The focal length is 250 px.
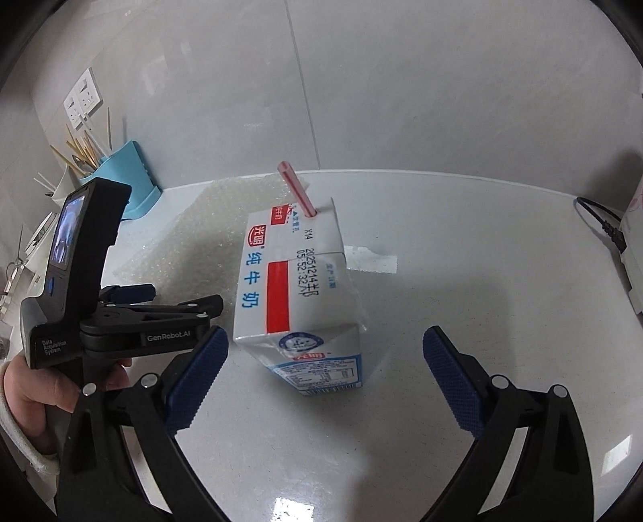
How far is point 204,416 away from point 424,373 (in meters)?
0.169

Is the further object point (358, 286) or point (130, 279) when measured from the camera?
point (130, 279)

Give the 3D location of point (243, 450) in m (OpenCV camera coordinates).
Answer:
(-0.059, 0.134, 0.129)

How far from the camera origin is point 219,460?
12.3cm

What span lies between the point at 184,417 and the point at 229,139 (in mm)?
346

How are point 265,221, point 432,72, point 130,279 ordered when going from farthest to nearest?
point 130,279, point 432,72, point 265,221

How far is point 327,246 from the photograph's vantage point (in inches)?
3.54

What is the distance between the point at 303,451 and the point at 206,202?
33.5 centimetres

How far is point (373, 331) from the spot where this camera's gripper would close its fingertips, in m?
0.061

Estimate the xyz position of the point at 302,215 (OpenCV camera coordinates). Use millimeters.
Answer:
(-10, -19, 103)

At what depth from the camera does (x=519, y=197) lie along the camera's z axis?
0.246m

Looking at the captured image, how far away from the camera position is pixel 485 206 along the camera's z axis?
0.797 feet

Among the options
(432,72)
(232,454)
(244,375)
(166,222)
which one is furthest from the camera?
(166,222)

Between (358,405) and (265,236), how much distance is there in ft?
0.408

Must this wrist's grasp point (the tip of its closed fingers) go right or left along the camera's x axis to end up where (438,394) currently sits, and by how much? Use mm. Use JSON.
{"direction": "right", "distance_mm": 74}

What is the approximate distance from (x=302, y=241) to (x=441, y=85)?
0.828 feet

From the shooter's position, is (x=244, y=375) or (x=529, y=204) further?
(x=529, y=204)

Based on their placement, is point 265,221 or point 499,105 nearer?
point 265,221

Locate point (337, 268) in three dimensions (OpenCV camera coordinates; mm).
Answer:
(3, 3, 83)

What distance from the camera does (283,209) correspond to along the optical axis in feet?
0.357

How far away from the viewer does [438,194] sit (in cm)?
26.5

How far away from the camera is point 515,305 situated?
16.5cm

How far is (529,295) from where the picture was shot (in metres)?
0.167

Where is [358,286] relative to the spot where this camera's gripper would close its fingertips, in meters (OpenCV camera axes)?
(0.024, -0.015, 0.075)

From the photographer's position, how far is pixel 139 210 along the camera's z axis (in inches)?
13.81

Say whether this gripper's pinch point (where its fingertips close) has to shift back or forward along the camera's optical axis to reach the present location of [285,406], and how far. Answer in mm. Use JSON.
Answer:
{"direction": "forward", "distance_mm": 21}

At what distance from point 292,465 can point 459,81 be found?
1.238 ft
